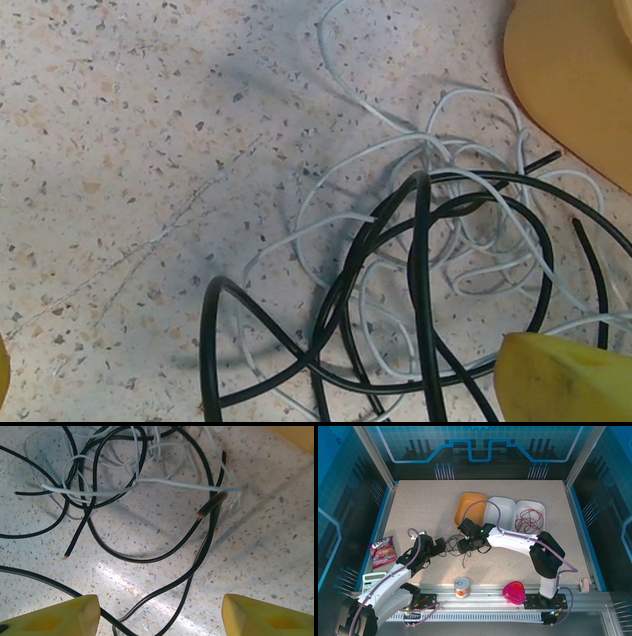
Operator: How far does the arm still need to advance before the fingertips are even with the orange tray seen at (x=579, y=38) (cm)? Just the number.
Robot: 12
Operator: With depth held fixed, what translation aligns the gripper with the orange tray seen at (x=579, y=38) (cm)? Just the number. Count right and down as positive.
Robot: (+12, -4)
